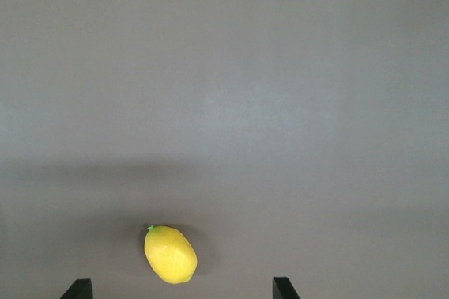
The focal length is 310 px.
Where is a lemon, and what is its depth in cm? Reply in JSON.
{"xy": [171, 255], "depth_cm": 41.1}
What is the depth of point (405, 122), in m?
0.451
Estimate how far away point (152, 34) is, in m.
0.435
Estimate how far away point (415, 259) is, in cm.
47.2
